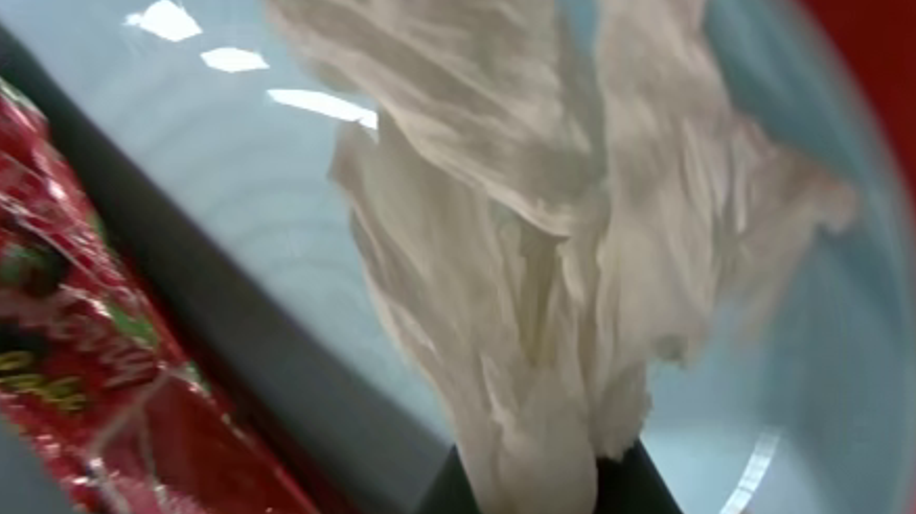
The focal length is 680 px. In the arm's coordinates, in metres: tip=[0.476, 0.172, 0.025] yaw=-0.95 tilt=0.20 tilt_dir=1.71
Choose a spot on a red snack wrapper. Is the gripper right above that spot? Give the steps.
Red snack wrapper: at (17, 301)
Spot straight below the gripper: (571, 324)
Error right in the image ≈ -0.099 m
Error up in the image ≈ 0.001 m
Image right, in the arm's axes = (cos(yaw), sin(yaw)) = (cos(-0.95), sin(-0.95)) = (0.582, -0.813)
Image up, in the arm's axes = (-sin(yaw), cos(yaw)) = (0.813, 0.582)
Move = error right × image right + error up × image up = -0.099 × (0.582, -0.813) + 0.001 × (0.813, 0.582) = (-0.057, 0.081) m
New position = tip + move = (0.476, 0.172) + (-0.057, 0.081) = (0.419, 0.253) m
Distance to move = √((-0.057)² + 0.081²) = 0.099 m
Lined up (within 0.02 m)? 0.099 ≥ 0.02, so no
